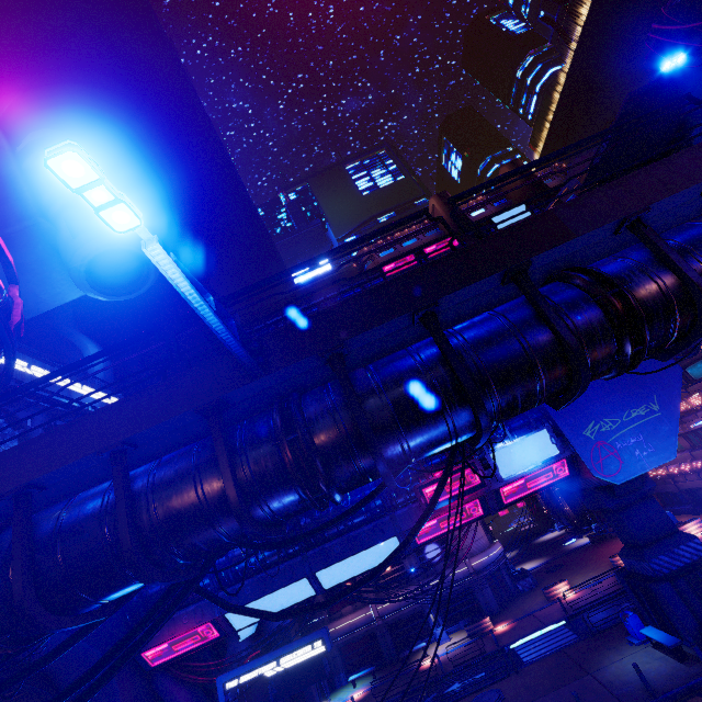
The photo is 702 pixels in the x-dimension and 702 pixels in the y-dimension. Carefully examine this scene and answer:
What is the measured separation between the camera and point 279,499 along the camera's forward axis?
193 inches

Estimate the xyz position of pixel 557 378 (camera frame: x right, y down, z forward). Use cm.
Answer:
(298, 40, 506)

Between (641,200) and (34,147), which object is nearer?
(641,200)

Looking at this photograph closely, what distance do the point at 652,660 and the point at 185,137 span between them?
7001 cm

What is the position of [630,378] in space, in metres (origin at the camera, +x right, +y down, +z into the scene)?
(15.02, 1.51, 18.89)

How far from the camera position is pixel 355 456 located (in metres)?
4.91

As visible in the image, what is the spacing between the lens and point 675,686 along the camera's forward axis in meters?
14.6

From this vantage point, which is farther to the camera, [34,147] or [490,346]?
[34,147]

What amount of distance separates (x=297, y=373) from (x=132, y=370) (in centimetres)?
4460

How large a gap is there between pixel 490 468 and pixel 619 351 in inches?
596

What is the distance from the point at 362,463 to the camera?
16.2ft

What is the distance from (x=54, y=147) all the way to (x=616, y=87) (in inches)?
4483

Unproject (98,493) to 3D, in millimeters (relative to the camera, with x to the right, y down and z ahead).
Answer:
(-3804, 2137, 5281)

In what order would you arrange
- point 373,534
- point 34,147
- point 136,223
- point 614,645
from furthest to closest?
point 34,147 → point 614,645 → point 373,534 → point 136,223

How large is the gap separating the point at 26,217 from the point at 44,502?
28.9 meters

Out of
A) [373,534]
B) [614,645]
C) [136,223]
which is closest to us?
[136,223]

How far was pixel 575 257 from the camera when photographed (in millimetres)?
5891

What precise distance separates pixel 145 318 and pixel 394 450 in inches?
2224

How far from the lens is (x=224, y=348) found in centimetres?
4797

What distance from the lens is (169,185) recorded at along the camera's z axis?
185 feet

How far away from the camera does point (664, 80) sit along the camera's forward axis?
1264cm

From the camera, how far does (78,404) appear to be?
74.9 ft
